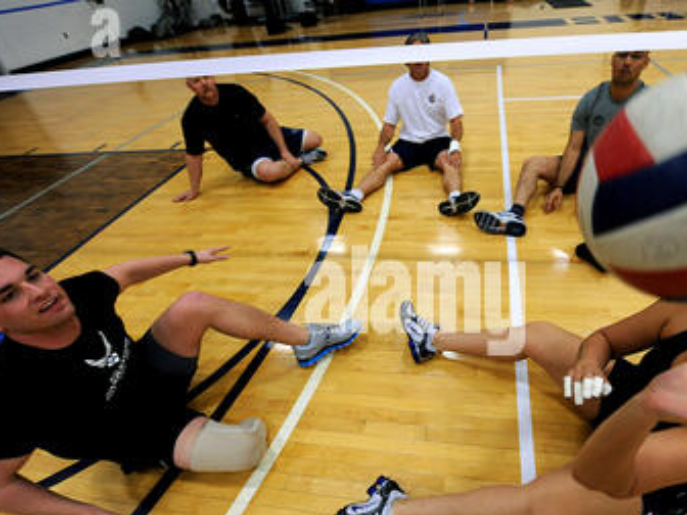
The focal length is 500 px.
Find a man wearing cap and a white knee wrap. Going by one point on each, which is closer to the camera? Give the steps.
Man wearing cap: pixel (416, 139), depth ≈ 272.2 cm
White knee wrap: pixel (230, 446), depth ≈ 132.3 cm
Compare the depths: 132.3 < 272.2
Closer: white knee wrap
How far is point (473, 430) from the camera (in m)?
1.44
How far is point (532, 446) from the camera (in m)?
1.38
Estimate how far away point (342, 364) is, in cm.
168.8
